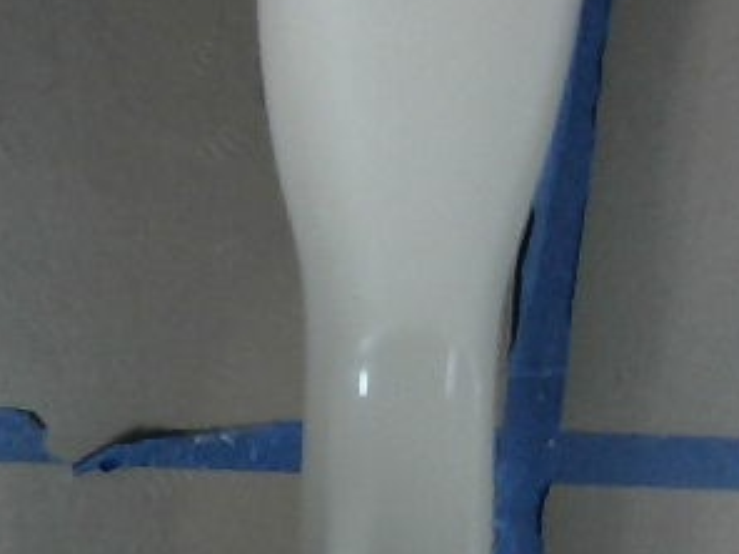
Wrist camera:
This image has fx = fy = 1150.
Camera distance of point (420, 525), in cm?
14.1 centimetres.
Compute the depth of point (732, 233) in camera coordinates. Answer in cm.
19.7 centimetres.
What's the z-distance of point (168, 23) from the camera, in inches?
7.1 inches.
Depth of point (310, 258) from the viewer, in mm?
144 millimetres.
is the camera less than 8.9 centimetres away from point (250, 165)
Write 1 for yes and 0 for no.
0
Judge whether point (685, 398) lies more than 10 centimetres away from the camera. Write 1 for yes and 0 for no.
1
